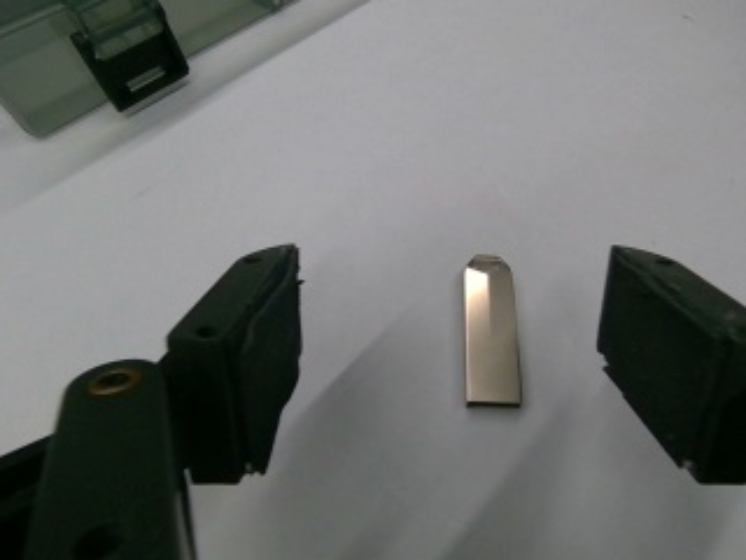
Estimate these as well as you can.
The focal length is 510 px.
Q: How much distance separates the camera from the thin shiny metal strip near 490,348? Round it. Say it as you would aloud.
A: Twelve centimetres
